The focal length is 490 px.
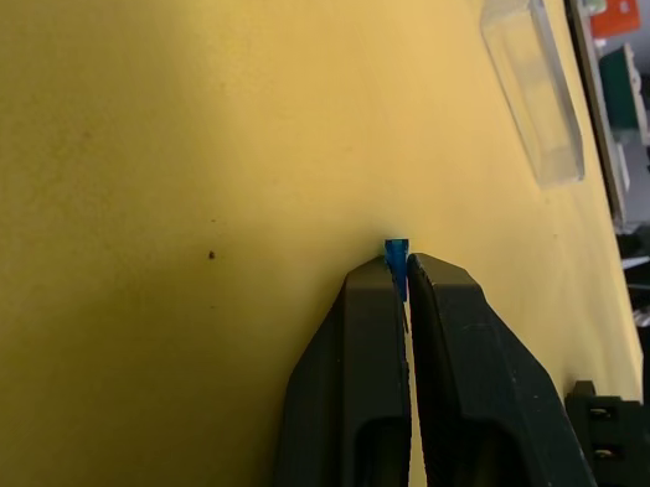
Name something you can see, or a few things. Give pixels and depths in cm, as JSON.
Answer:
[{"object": "blue fuse", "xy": [396, 254], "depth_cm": 9.7}]

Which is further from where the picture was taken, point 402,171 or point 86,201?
point 402,171

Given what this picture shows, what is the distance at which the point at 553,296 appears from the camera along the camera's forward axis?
0.771ft

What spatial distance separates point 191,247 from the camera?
68 millimetres

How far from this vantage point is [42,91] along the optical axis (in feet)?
0.186

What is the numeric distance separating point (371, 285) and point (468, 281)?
0.016 meters

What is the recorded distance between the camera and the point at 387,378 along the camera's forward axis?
61 millimetres

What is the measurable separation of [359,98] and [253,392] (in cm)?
6.6

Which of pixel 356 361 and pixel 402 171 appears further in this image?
pixel 402 171

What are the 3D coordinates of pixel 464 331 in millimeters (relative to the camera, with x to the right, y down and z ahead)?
(19, 12, 67)

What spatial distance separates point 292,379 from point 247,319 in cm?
1.1

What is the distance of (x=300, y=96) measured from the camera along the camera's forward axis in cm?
9.0

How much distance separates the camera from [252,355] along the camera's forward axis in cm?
7.2

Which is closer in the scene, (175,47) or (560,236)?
(175,47)

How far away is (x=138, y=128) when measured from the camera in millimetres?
64

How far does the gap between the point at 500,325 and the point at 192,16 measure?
0.065 meters

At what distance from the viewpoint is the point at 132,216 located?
6.2cm

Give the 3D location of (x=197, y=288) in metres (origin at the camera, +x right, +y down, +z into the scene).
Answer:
(-0.017, 0.006, 0.068)
